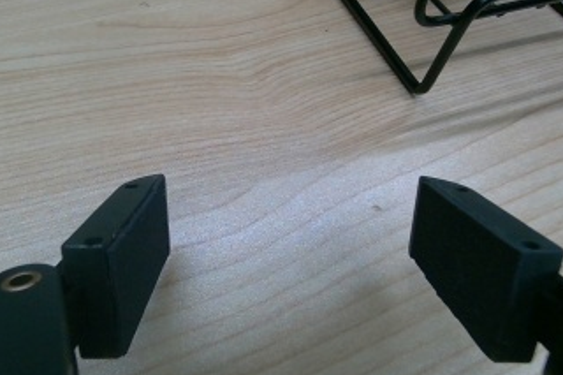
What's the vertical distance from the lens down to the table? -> 10.9 cm
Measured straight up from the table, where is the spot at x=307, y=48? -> 0.0 cm
